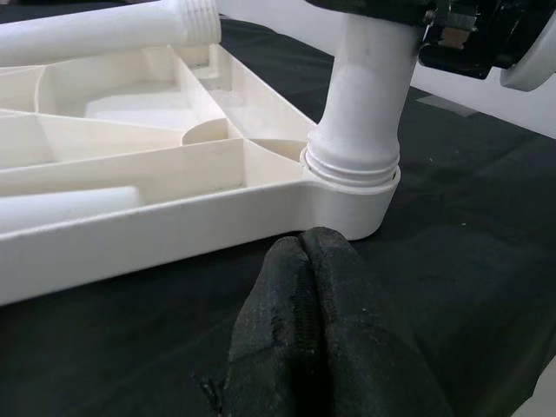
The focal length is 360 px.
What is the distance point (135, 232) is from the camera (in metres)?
0.161

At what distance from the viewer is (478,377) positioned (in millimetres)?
155

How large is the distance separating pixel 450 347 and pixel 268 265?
0.125 metres

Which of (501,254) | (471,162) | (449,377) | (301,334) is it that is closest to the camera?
(301,334)

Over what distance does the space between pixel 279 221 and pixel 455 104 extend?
333 mm

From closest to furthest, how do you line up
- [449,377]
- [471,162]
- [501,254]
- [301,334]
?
1. [301,334]
2. [449,377]
3. [501,254]
4. [471,162]

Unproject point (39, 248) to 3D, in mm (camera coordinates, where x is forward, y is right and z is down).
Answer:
(145, -101, 16)

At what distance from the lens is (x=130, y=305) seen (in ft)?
0.539

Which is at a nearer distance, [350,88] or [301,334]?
[301,334]

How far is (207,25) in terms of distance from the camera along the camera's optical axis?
0.298 m

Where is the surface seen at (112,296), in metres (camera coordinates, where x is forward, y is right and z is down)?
(0.167, -0.081, 0.042)

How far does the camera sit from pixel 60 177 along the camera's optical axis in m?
0.185

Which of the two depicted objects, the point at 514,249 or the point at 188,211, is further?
the point at 514,249

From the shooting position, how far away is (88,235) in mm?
151

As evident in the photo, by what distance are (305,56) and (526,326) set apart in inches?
18.46

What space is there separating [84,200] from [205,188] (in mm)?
76

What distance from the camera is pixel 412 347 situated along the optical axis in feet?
0.196

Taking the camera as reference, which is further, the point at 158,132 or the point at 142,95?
the point at 142,95

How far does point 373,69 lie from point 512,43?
0.170 feet

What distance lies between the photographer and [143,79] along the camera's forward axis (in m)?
0.373

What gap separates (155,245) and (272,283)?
116 millimetres

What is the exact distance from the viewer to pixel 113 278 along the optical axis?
17.5 centimetres

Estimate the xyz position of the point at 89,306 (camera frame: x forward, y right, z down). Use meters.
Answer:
(0.162, -0.089, 0.045)
